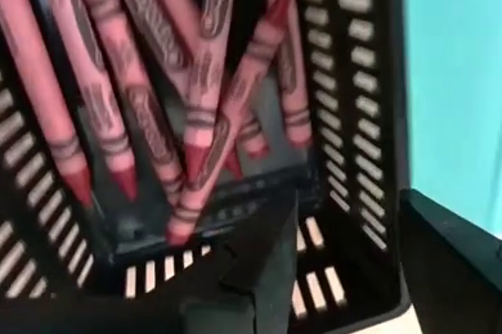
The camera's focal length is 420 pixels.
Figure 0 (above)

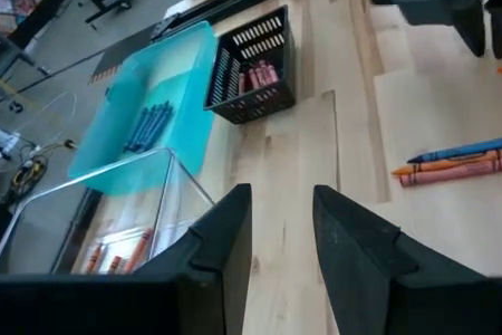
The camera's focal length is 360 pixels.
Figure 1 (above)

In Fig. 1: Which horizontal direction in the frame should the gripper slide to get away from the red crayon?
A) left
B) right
A)
